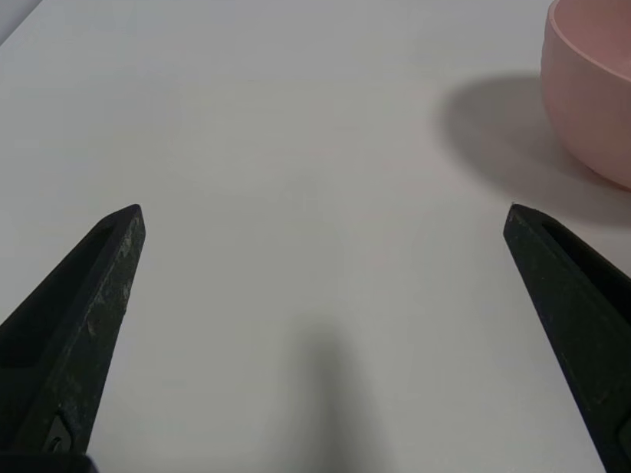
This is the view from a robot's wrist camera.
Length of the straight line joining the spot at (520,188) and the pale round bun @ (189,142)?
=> pale round bun not found
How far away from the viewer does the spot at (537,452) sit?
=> 0.173m
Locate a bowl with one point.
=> (614,129)
